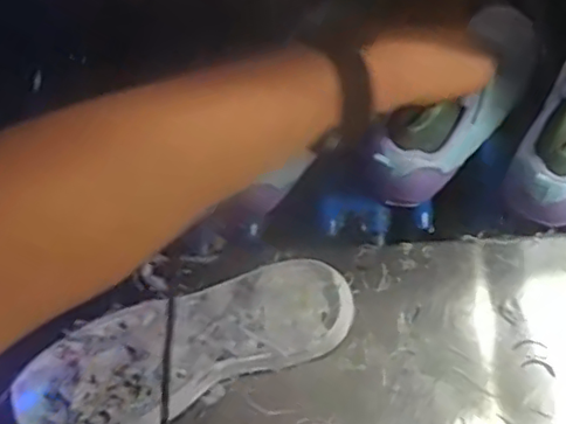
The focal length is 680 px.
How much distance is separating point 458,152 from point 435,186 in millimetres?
32

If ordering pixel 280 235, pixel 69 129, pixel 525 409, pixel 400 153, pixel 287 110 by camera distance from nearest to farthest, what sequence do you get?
pixel 69 129 < pixel 287 110 < pixel 525 409 < pixel 400 153 < pixel 280 235

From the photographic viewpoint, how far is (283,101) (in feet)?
1.14

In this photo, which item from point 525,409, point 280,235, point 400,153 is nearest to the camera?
point 525,409

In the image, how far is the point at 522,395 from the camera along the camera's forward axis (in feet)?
1.45

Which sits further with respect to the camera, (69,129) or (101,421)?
(101,421)

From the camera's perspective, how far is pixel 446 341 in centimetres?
46.6

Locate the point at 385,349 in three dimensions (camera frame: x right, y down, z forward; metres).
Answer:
(0.071, 0.096, 0.470)

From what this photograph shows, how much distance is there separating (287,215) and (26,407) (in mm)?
229

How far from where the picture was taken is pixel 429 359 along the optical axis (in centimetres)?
46.3

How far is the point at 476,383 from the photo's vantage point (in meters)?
0.45

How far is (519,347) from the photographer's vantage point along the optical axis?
1.501 ft

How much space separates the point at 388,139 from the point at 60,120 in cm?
25.0

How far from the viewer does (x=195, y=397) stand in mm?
463

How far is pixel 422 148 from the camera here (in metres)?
0.50

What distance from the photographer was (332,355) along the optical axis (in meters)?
0.47

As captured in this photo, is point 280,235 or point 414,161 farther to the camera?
point 280,235

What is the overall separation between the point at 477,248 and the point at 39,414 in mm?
314

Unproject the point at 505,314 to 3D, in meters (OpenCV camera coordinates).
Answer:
(0.158, 0.073, 0.468)

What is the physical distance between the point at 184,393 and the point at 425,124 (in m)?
0.25

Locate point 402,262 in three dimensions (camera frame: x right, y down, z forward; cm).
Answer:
(8.8, 3.7, 49.4)

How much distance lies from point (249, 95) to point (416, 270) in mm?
213

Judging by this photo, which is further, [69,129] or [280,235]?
[280,235]
